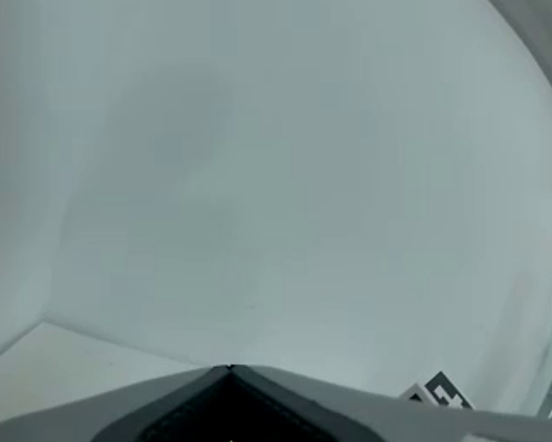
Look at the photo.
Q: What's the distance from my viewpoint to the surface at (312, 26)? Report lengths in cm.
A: 57.2 centimetres
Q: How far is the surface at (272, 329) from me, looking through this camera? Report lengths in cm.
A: 53.2 centimetres
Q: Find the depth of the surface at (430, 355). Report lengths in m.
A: 0.692 metres
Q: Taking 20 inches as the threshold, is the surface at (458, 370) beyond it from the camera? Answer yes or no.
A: yes
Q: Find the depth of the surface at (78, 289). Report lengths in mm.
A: 406 millimetres
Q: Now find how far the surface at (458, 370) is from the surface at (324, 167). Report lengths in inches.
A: 33.5 inches
